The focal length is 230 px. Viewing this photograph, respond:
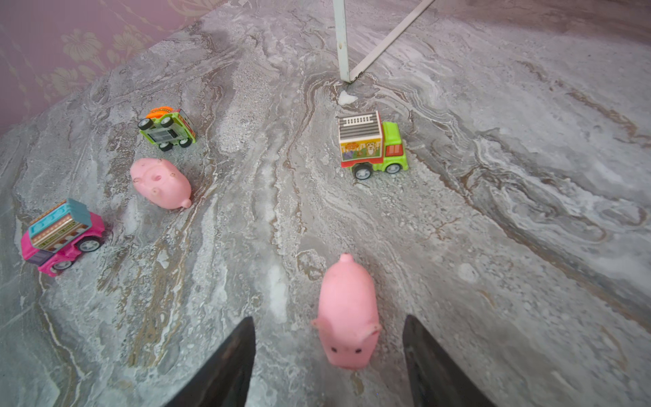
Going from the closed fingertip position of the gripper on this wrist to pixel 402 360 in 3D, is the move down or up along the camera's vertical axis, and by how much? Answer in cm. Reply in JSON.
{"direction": "down", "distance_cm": 2.6}

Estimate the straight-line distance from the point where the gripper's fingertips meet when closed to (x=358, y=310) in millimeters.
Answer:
19

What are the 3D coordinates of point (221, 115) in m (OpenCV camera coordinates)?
(-0.116, -0.088, 0.254)

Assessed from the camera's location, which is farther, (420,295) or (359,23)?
(359,23)

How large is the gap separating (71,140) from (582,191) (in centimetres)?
49.8

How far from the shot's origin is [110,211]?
20.7cm

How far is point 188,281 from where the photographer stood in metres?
0.160

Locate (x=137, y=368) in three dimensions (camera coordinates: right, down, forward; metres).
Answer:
(-0.113, 0.095, 0.137)

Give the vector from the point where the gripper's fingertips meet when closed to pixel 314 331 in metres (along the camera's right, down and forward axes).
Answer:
(-0.007, 0.020, 0.035)

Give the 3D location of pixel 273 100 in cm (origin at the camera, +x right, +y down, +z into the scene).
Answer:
(-5.8, -10.2, 25.1)

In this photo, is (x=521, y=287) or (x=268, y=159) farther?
(x=268, y=159)

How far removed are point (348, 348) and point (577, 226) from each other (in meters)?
0.150

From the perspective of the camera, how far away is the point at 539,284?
0.124 metres

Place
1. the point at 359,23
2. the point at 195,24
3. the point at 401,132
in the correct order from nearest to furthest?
the point at 401,132, the point at 359,23, the point at 195,24

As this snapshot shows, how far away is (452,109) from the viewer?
19.9 centimetres

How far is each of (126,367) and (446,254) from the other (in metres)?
0.205

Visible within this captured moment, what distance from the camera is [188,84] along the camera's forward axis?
11.84 inches

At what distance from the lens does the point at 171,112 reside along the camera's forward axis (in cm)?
22.4

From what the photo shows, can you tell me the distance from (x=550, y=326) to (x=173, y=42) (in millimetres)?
549

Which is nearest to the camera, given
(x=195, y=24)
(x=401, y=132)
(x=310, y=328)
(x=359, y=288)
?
(x=359, y=288)

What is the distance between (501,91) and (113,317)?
1.131ft

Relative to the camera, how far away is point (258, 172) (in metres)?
0.201

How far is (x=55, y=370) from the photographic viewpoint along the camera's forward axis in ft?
0.475

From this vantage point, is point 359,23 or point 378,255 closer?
point 378,255

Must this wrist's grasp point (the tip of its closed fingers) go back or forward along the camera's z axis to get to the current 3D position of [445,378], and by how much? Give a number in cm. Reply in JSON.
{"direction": "back", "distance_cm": 2.9}

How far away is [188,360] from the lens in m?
0.134
